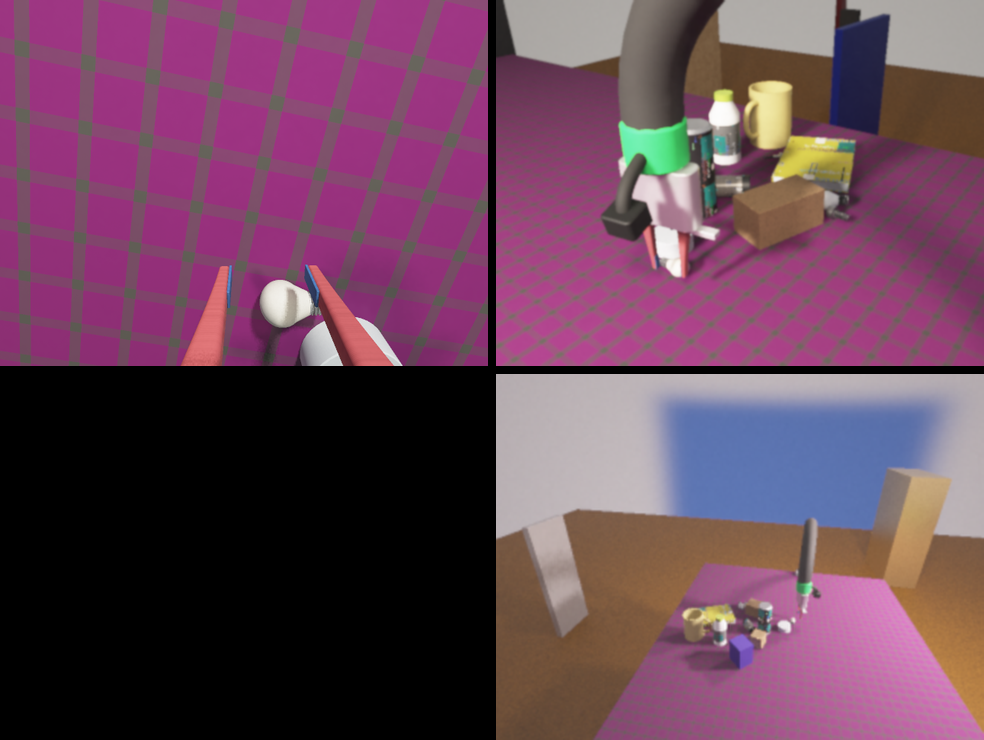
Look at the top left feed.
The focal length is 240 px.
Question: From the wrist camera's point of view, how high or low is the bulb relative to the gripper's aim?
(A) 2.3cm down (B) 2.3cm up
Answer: A

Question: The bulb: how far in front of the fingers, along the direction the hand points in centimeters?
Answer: 0.8cm

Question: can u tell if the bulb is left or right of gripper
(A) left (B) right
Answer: B

